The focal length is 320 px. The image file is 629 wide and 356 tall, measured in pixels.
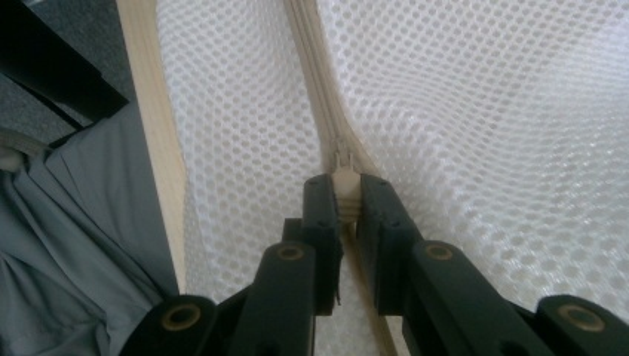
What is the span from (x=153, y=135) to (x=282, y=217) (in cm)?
9.5

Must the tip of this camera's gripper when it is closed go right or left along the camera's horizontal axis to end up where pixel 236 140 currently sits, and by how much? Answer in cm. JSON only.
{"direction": "left", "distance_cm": 3.5}

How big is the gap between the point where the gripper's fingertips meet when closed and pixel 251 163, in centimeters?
3.2

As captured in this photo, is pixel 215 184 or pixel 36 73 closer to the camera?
pixel 215 184

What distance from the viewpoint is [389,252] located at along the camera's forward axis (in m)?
0.072

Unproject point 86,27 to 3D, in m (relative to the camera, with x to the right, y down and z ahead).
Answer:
(-0.658, -0.436, 0.927)

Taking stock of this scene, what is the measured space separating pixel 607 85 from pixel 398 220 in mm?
112

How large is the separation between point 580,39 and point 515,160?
5.7cm

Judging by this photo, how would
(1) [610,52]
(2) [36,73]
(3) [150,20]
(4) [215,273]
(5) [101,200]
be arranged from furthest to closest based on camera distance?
(2) [36,73] → (5) [101,200] → (3) [150,20] → (1) [610,52] → (4) [215,273]

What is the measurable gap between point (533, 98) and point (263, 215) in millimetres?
116

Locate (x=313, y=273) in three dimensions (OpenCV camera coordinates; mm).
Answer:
(0, 18, 61)

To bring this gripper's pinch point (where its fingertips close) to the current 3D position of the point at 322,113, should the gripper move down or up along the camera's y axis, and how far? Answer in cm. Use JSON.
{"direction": "up", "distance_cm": 2.7}

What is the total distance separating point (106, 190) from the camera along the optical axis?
22.6 centimetres

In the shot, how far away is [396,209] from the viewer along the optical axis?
78mm

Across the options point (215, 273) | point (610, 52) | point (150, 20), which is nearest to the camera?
point (215, 273)

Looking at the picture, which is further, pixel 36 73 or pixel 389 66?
pixel 36 73

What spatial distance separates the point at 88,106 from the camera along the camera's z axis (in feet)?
1.175

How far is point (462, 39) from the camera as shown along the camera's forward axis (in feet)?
0.449

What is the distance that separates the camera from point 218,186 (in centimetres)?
10.6

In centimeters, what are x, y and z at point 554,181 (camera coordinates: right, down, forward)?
(8.6, 0.1, 11.5)

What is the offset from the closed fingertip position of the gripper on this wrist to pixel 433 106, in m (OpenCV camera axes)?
(0.039, -0.035, 0.016)

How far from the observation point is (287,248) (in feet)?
0.224

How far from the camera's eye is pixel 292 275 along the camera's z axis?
0.060 m

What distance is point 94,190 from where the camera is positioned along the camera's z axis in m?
0.226

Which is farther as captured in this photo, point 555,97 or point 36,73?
point 36,73

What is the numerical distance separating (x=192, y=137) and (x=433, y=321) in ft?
0.305

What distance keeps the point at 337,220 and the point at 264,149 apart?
1.64 inches
